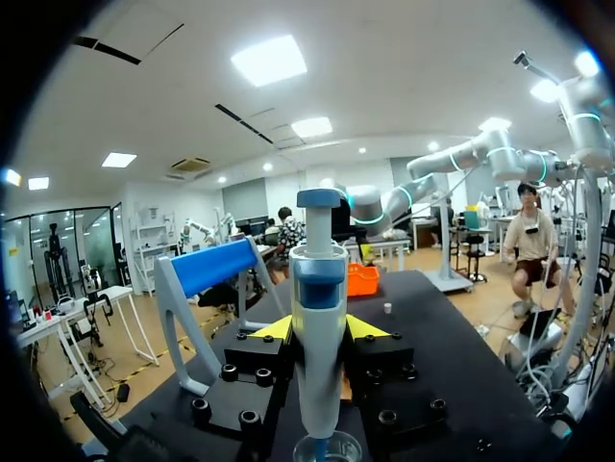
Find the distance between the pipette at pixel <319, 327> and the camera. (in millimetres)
Around 89 millimetres
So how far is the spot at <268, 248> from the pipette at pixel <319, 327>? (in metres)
Around 2.529 metres
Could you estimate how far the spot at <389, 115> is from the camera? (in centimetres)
Around 282.0 centimetres
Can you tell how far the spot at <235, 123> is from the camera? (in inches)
Around 97.5 inches
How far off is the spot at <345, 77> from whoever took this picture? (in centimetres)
Around 177.0 centimetres
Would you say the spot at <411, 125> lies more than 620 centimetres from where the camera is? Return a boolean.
False
